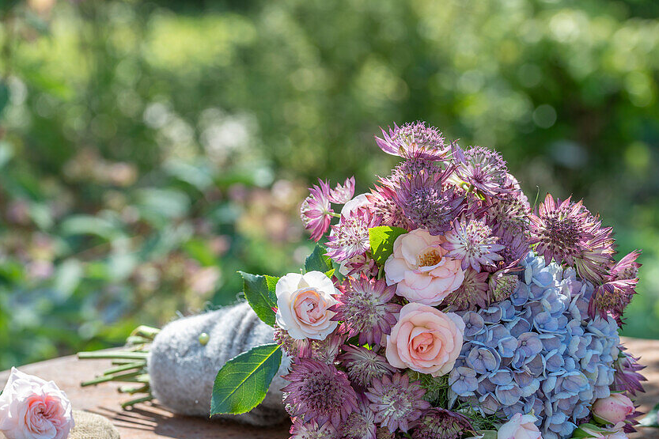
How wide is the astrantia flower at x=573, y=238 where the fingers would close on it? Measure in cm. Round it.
~4 cm

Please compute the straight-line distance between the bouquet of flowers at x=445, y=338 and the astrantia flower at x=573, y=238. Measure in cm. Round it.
~10 cm

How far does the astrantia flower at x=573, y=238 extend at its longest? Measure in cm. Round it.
~5 cm

